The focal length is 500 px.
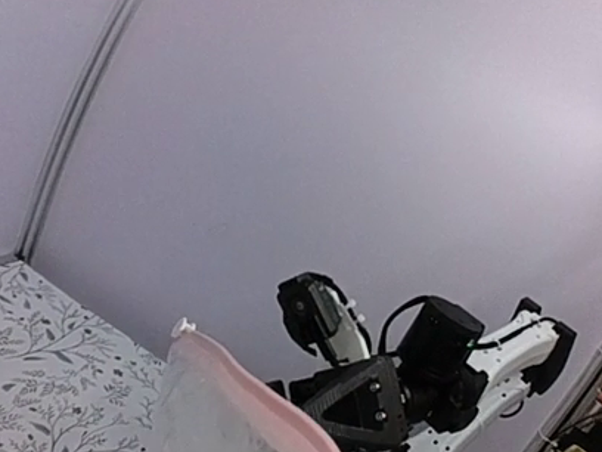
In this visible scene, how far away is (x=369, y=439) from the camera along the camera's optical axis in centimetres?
30.7

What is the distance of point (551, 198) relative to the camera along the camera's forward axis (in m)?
0.730

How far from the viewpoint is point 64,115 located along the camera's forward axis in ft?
2.793

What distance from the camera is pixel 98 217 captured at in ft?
2.907

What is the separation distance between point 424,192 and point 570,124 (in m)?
0.266

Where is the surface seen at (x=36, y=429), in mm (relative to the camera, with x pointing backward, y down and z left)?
(-525, 239, 330)

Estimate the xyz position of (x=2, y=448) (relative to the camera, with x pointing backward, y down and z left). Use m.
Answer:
(-0.466, 0.242, 0.346)

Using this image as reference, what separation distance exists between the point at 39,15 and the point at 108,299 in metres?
0.516

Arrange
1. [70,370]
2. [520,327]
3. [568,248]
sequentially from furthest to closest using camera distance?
[568,248] > [70,370] > [520,327]

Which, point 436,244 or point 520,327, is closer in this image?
point 520,327

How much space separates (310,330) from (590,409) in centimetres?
64.0

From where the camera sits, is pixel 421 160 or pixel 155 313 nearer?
pixel 421 160

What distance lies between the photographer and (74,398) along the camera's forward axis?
24.24 inches

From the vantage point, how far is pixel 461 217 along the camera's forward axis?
0.762 m

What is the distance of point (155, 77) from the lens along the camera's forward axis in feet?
2.759

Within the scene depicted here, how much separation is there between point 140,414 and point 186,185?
0.384 m

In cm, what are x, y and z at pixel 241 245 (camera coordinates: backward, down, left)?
(-83.6, 3.3, 10.0)

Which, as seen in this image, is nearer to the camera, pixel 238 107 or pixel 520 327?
pixel 520 327

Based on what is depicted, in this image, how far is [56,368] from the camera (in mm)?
649

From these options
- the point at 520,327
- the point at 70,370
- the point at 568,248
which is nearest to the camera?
the point at 520,327

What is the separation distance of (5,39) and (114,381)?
1.742 ft

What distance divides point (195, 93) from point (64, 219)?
0.353 metres

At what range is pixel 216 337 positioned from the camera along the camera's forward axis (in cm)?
86.0
